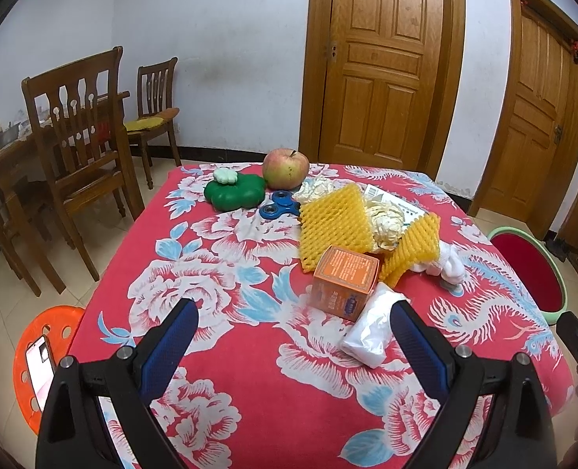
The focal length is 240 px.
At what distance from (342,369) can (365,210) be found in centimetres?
15.8

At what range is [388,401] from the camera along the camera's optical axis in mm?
143

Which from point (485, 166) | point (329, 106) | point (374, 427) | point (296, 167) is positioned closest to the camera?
point (374, 427)

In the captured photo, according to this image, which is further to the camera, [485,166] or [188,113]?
[188,113]

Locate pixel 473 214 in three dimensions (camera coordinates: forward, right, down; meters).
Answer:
(1.421, 1.379, -0.149)

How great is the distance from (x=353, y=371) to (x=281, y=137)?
1.637m

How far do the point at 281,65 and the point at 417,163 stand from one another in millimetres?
1197

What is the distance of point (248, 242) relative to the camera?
0.285m

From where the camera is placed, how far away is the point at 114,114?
670mm

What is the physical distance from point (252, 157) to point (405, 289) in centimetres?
169.5

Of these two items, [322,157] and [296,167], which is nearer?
[296,167]

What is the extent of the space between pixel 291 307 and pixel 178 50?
203.7cm

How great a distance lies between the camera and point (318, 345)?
0.187m

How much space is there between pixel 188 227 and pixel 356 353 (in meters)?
0.256

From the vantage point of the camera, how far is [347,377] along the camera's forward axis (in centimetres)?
16.3

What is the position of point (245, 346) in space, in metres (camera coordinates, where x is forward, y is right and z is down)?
(0.184, -0.036, 0.093)

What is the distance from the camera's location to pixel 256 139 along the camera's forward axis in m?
1.659

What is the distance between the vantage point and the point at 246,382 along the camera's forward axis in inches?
6.25

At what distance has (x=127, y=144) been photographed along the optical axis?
102.6 cm

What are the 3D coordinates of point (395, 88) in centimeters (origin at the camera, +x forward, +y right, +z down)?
(133.3, 73.0, -101.6)

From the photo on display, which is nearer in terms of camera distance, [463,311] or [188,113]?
[463,311]

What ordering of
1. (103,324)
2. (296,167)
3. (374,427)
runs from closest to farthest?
(374,427) < (103,324) < (296,167)

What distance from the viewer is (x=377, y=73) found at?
4.349 ft
